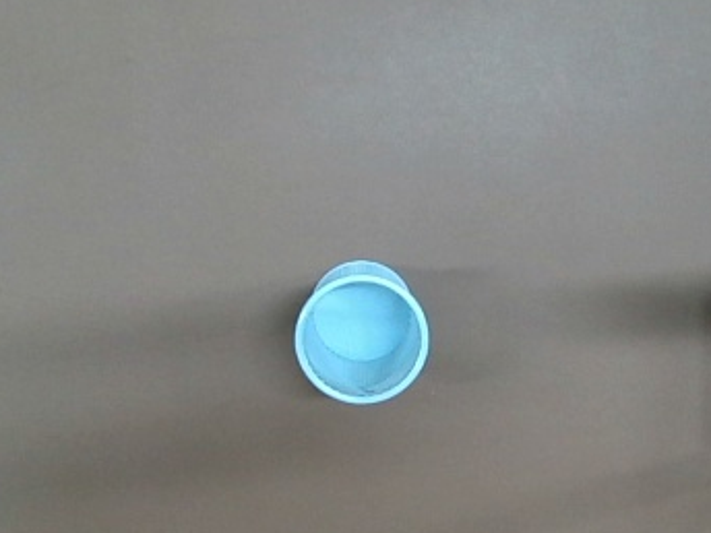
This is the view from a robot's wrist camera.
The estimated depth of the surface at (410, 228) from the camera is 25 in.
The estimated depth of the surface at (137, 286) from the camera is 25 in.
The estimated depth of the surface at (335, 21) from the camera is 24 in.
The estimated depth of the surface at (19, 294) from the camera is 25 in.
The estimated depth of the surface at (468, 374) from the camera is 25 in.
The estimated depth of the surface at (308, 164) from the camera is 25 in.
